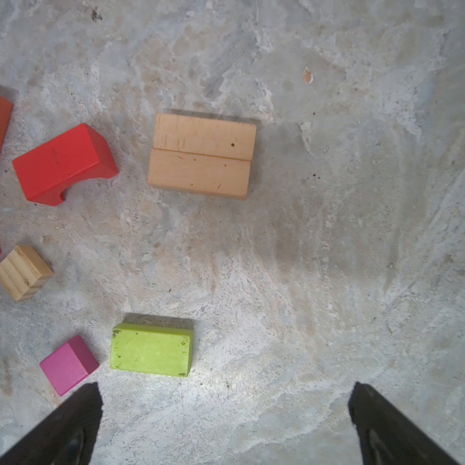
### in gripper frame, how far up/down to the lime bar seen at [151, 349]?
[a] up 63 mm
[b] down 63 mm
b

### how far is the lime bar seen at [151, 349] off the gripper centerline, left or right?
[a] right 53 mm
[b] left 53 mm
b

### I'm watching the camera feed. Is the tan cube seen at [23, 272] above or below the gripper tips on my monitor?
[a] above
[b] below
a

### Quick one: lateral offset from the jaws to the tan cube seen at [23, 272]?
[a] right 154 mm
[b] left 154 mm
b

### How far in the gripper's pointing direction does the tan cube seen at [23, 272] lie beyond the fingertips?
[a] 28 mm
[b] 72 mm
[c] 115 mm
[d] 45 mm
c

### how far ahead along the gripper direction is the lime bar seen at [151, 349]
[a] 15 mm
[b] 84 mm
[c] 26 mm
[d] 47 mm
b

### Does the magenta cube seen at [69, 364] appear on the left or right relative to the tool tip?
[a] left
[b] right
a

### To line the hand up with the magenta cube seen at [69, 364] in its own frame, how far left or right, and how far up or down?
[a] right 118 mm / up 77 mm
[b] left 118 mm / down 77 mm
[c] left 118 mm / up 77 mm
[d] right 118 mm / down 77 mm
b

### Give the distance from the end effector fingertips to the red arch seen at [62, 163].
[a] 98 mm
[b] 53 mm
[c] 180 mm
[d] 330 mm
c

